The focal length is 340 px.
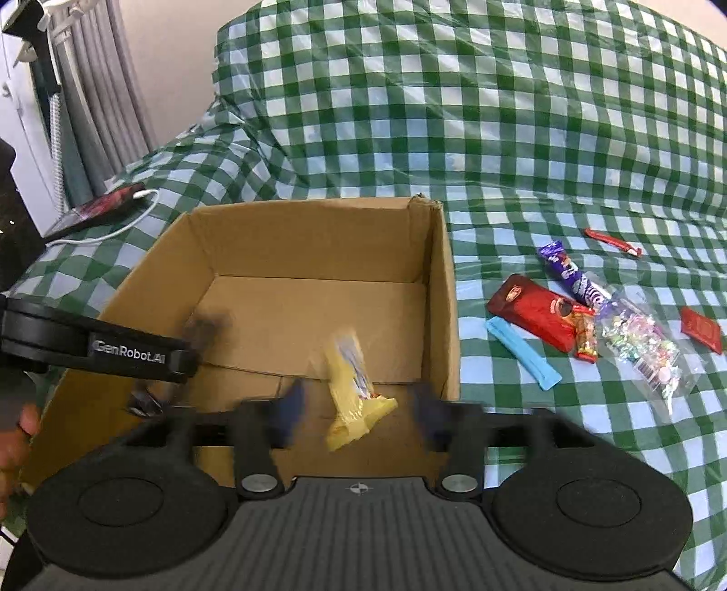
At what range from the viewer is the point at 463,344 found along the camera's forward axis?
1.120 ft

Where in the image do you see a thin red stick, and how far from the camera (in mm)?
(612, 241), 411 mm

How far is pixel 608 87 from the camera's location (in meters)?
0.371

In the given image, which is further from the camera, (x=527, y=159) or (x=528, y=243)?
(x=527, y=159)

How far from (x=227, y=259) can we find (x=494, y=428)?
1.227ft

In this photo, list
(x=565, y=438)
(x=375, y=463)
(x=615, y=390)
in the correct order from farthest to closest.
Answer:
(x=615, y=390) → (x=375, y=463) → (x=565, y=438)

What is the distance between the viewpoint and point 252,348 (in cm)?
32.4

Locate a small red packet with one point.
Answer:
(701, 330)

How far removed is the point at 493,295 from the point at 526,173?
10.49 inches

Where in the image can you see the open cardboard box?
(440, 290)

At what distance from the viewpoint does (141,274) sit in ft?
0.914

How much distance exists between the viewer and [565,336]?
1.040 feet

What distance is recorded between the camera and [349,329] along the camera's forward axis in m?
0.332

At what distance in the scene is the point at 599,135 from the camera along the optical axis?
16.25 inches

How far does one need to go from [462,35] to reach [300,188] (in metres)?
0.391

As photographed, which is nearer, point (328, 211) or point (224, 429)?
point (224, 429)

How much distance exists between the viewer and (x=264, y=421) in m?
0.081

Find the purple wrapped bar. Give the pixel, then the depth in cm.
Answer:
(572, 277), 35.2 cm

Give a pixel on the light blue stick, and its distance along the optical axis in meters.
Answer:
(522, 353), 0.315 meters

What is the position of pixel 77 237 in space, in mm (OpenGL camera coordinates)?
(-319, 75, -279)

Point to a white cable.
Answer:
(133, 223)

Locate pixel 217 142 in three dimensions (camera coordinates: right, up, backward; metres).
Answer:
(-0.228, 0.258, -0.466)

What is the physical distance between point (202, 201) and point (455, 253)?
343 mm
